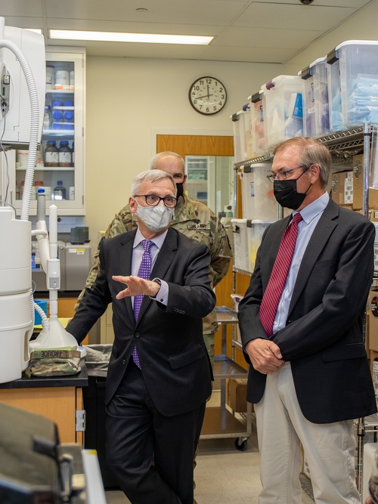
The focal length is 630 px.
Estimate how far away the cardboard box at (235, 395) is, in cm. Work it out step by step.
Edges: (236, 378), (237, 412)
True size: about 21.1 cm
Size in the image = sqrt((237 - 236)^2 + (412 - 378)^2) = 34 px
Depth = focal length * true size / size in the image = 630 * 21.1 / 34 = 391.0 cm
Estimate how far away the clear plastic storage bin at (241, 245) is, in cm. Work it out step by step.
Edges: (239, 218), (243, 271)
True size: about 31.0 cm
Size in the image = sqrt((243 - 239)^2 + (271 - 218)^2) = 53 px
Depth = focal length * true size / size in the image = 630 * 31.0 / 53 = 368.5 cm
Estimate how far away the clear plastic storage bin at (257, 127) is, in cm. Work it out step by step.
Edges: (254, 93), (260, 155)
True size: about 34.6 cm
Size in the image = sqrt((260 - 254)^2 + (155 - 93)^2) = 62 px
Depth = focal length * true size / size in the image = 630 * 34.6 / 62 = 351.6 cm
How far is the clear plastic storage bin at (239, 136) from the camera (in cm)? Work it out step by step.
Edges: (240, 110), (240, 161)
True size: about 32.3 cm
Size in the image = 161 - 110 = 51 px
Depth = focal length * true size / size in the image = 630 * 32.3 / 51 = 399.0 cm
